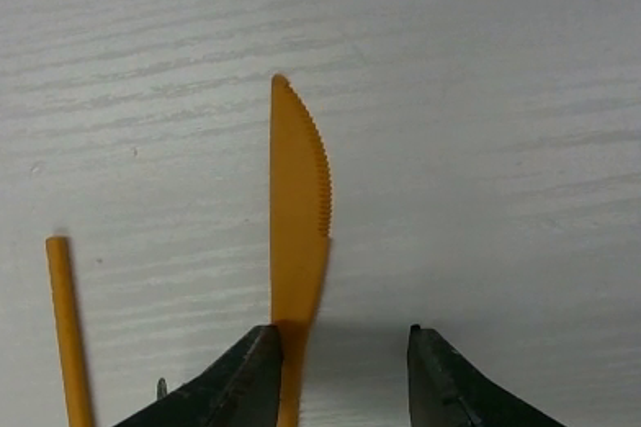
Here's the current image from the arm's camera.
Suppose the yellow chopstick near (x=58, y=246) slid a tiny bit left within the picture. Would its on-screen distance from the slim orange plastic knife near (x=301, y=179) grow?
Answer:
yes
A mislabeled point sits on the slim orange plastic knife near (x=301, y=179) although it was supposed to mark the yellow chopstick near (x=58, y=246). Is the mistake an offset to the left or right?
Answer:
right
